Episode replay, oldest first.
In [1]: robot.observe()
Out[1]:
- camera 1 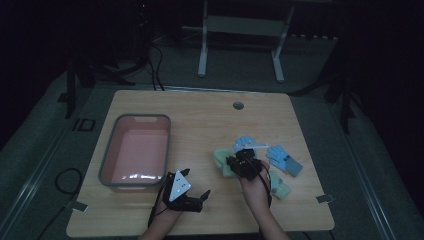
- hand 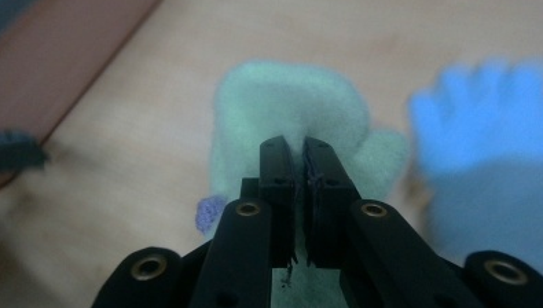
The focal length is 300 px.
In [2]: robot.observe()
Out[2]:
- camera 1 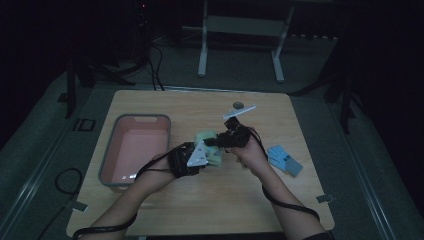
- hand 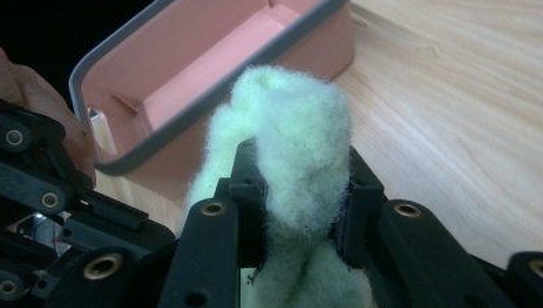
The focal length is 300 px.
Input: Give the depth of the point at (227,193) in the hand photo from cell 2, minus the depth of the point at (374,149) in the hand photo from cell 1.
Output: -10 cm.
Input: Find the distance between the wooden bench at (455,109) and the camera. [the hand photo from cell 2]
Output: Roughly 24 cm.
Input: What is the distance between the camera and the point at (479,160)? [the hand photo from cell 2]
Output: Roughly 22 cm.
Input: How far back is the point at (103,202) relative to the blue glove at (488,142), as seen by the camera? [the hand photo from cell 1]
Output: Roughly 3 cm.
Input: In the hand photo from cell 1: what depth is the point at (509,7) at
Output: Roughly 22 cm.
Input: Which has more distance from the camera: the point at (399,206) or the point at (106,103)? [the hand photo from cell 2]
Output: The point at (106,103).
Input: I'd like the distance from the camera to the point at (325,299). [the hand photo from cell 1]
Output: Roughly 8 cm.
